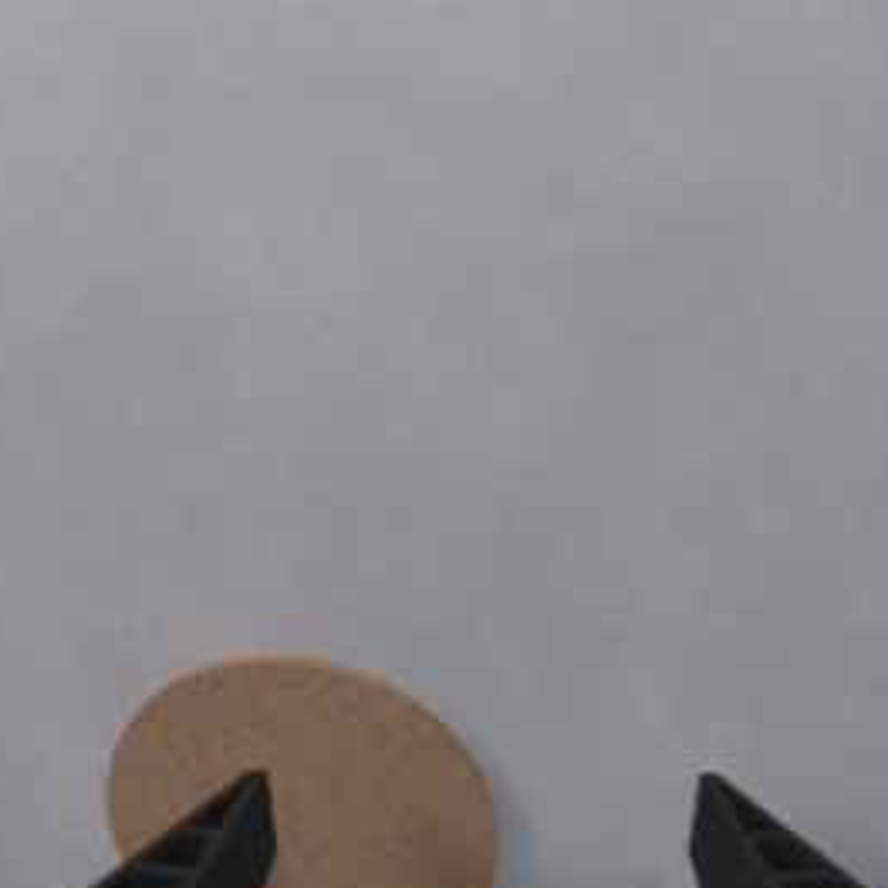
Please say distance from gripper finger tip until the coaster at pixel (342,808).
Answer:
3.5 centimetres
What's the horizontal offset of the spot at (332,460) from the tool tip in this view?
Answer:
left by 2.7 centimetres
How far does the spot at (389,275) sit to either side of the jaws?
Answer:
left by 1.6 centimetres
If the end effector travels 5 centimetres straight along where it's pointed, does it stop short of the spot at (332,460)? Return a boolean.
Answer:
false
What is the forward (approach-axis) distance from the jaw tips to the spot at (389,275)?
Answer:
1.9 centimetres
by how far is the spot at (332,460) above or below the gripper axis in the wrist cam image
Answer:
up by 6.1 centimetres
